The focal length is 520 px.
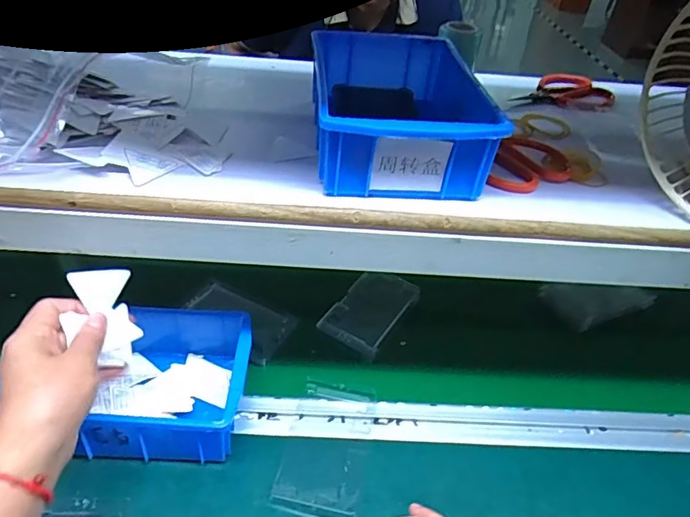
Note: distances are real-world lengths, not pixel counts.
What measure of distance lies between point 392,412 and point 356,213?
9.29 inches

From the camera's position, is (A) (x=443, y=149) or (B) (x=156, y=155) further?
(B) (x=156, y=155)

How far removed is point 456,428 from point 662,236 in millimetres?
252

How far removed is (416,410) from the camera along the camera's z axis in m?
0.519

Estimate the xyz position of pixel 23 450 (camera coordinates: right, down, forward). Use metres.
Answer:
(-0.192, 0.115, 0.303)

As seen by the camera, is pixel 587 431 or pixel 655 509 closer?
pixel 655 509

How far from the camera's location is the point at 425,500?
44.0 cm

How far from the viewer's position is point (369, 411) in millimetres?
509

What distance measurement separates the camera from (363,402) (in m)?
0.506

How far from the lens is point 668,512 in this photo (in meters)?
0.459

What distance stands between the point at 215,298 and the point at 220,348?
0.329ft

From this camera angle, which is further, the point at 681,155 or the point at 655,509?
the point at 655,509

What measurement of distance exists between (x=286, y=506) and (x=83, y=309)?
0.228 meters

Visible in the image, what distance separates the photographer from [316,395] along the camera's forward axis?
0.511 meters

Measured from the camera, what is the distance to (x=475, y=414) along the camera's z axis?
0.520m

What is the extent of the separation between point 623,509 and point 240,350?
367mm

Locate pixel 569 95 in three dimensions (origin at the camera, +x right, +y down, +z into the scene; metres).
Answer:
(0.246, -0.180, 0.572)

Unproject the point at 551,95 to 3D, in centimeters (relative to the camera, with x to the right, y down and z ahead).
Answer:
(22.5, -17.8, 56.7)

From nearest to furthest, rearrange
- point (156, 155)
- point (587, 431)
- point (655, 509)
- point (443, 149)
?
point (443, 149)
point (156, 155)
point (655, 509)
point (587, 431)

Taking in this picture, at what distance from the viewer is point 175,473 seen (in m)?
0.443

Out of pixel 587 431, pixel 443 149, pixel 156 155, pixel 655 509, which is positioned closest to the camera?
pixel 443 149

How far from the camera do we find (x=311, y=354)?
55.8cm

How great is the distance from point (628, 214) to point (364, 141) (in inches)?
9.82
